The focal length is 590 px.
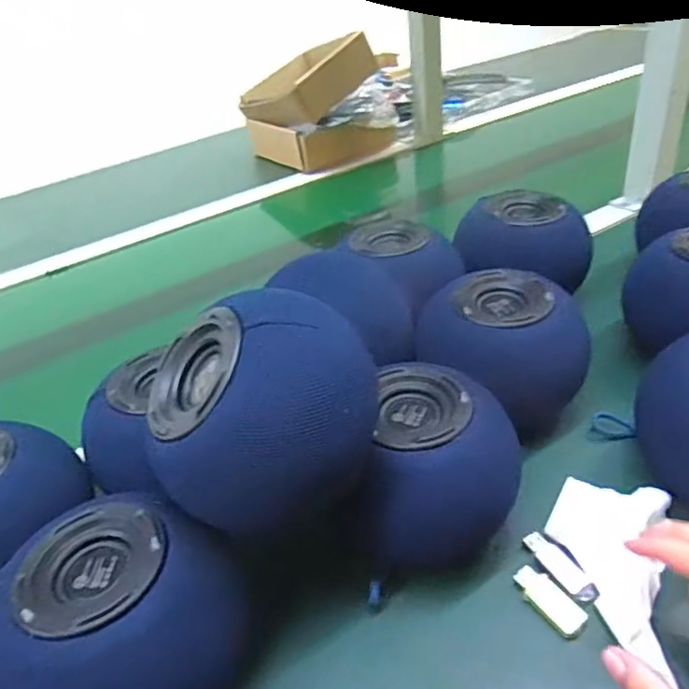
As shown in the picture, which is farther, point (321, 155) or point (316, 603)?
point (321, 155)

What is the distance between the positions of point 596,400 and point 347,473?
1.032 ft

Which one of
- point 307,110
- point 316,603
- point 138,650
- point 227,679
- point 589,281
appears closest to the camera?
point 138,650

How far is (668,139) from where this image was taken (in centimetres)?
72.2

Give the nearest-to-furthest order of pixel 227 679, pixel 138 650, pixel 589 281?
pixel 138 650
pixel 227 679
pixel 589 281

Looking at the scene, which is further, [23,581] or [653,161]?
[653,161]

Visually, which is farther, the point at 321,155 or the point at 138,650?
the point at 321,155

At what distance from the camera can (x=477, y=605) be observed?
1.192 ft

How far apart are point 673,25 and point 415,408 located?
576 millimetres

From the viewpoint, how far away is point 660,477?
0.414 m

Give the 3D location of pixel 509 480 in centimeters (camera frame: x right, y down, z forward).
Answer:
(10.5, 8.7, 37.7)

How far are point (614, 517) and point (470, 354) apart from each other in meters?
0.160

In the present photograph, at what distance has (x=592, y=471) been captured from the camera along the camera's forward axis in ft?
1.459

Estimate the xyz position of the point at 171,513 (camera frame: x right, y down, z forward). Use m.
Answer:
(-0.094, 0.092, 0.322)

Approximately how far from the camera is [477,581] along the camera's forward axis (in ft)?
1.218

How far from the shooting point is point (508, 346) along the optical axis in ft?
1.555

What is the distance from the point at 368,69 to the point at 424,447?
864 mm

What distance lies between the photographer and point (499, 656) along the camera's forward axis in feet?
1.130

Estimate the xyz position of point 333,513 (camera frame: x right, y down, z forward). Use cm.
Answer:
(-0.6, 9.7, 34.0)

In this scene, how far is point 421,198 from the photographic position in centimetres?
114.9

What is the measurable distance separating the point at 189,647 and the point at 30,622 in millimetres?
78

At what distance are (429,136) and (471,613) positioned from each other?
36.01 inches

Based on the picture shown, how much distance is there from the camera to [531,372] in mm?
474
